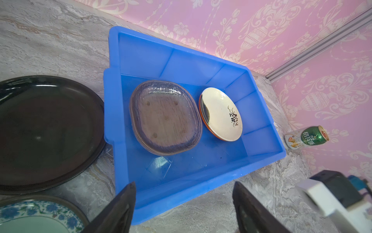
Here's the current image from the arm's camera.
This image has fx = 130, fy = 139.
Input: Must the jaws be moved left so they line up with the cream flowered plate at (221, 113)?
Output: no
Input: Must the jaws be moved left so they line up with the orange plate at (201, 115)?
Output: no
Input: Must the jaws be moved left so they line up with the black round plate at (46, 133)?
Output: yes
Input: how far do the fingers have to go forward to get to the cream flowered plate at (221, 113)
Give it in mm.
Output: around 274 mm
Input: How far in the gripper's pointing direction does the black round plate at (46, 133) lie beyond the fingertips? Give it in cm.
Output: around 9.4 cm
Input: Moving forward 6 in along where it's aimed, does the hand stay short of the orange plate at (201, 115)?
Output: yes
